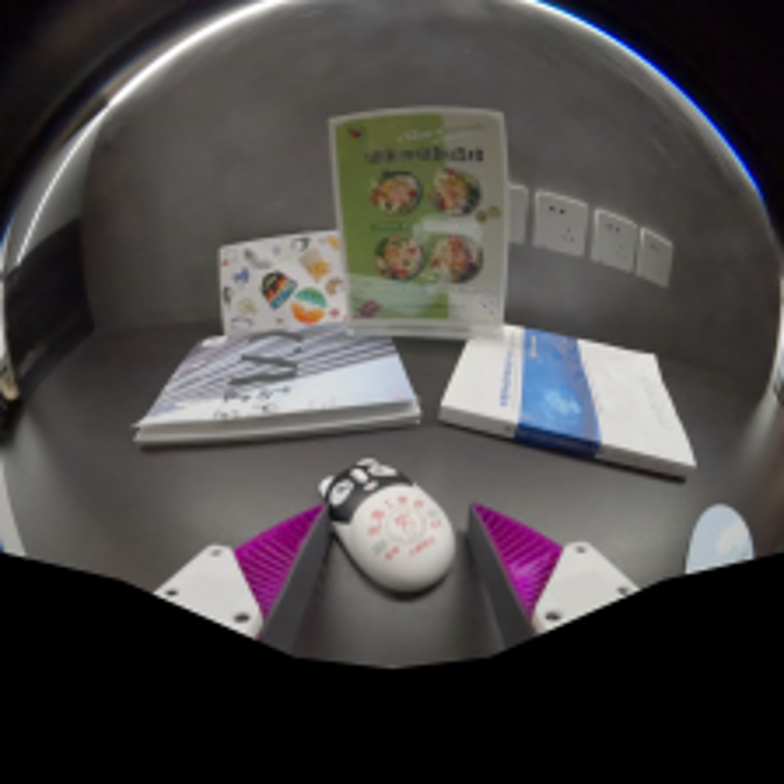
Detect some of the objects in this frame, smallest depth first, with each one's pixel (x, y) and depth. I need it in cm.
white wall socket: [211, 586]; 7.0 cm
white computer mouse: [390, 526]; 14.5 cm
white and blue book: [540, 390]; 29.0 cm
green menu sign: [421, 194]; 30.8 cm
white magazine: [281, 383]; 31.5 cm
white wall socket: [614, 243]; 34.5 cm
white wall socket: [516, 197]; 34.6 cm
white wall socket: [561, 222]; 35.1 cm
white card with stickers: [292, 281]; 42.4 cm

